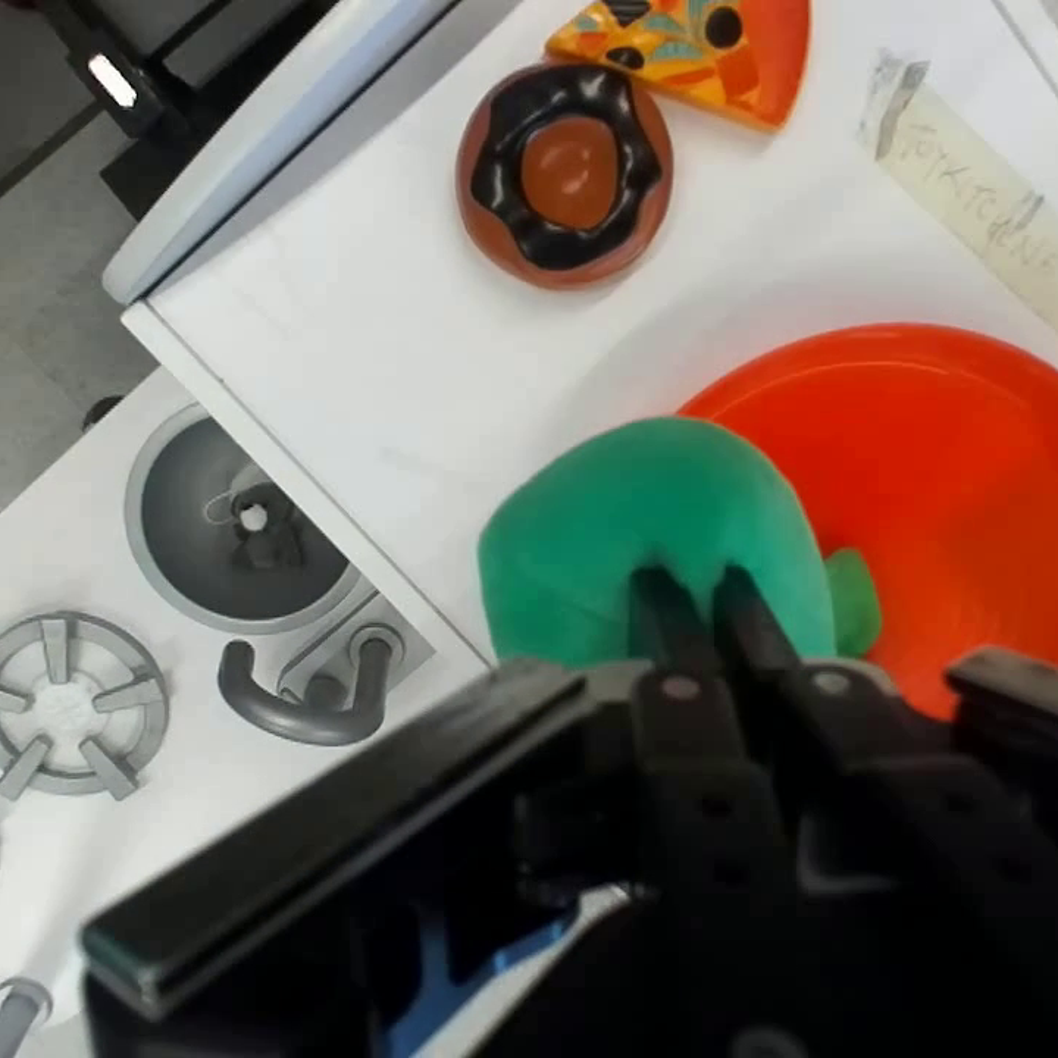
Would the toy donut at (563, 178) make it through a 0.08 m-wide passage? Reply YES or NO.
YES.
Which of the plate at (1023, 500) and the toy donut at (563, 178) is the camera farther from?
plate
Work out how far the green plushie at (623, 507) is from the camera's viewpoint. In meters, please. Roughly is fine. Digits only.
0.17
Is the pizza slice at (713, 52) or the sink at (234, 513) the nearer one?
pizza slice
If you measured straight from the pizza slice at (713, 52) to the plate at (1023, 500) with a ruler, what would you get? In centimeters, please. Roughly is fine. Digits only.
17
